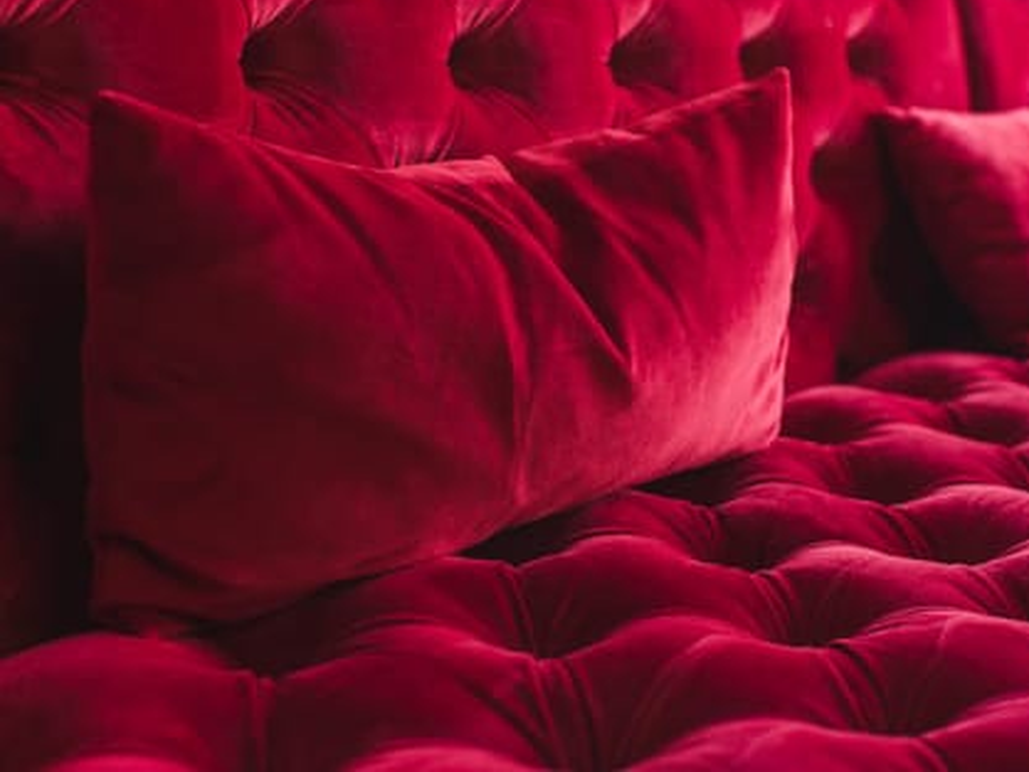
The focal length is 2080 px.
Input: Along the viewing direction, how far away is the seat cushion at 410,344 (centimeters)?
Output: 123.2
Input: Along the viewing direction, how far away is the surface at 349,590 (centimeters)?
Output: 123.9
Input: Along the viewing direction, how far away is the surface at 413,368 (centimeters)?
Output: 122.9
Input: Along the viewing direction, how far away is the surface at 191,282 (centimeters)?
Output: 118.9
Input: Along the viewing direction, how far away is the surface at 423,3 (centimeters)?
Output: 152.5
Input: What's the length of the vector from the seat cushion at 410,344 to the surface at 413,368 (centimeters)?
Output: 1.5
